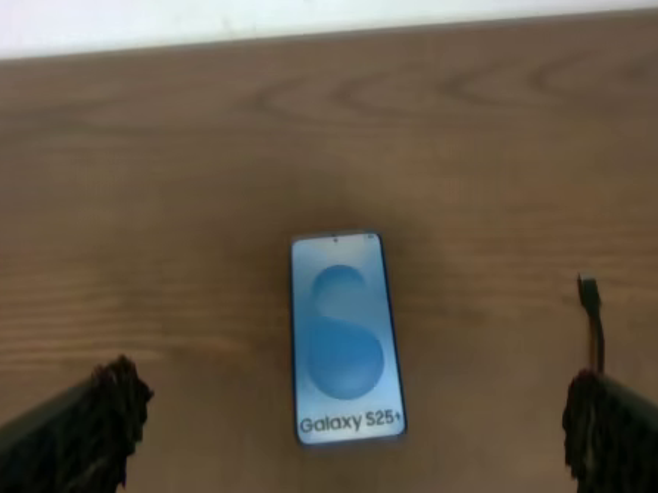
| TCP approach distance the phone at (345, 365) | 18.9 cm |
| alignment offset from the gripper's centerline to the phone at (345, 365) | left: 0.6 cm and down: 16.3 cm |
